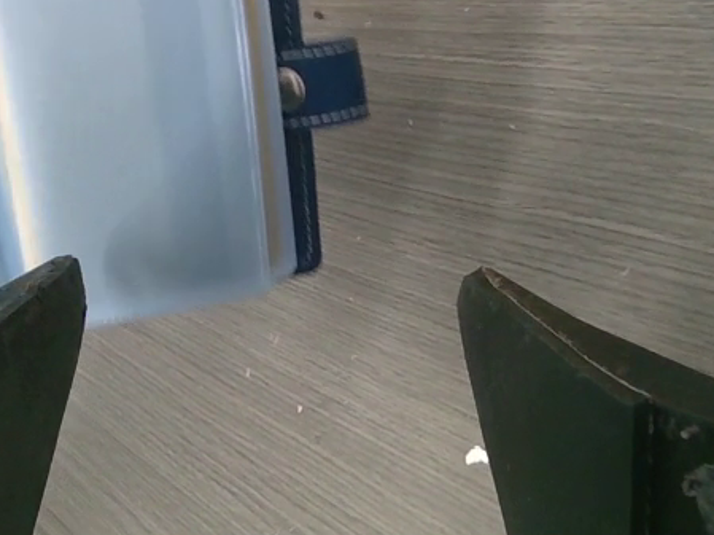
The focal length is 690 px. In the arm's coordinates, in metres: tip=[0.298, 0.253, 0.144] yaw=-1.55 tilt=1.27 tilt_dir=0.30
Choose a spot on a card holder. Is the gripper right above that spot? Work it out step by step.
Card holder: pixel (202, 238)
Going straight down, the gripper lands at: (516, 329)
Error right in the picture: about -0.025 m
Error up in the picture: about 0.014 m
Picture right, in the arm's axes = (cos(yaw), sin(yaw)) = (cos(-1.55), sin(-1.55)) = (0.021, -1.000)
Picture up, in the arm's axes = (-sin(yaw), cos(yaw)) = (1.000, 0.021)
Move = error right * picture right + error up * picture up = -0.025 * (0.021, -1.000) + 0.014 * (1.000, 0.021) = (0.013, 0.025) m
Goal = tip + move = (0.298, 0.253) + (0.013, 0.025) = (0.311, 0.278) m
Distance to move = sqrt(0.013^2 + 0.025^2) = 0.028 m
Lined up (within 0.02 m)? 0.028 >= 0.02, so no
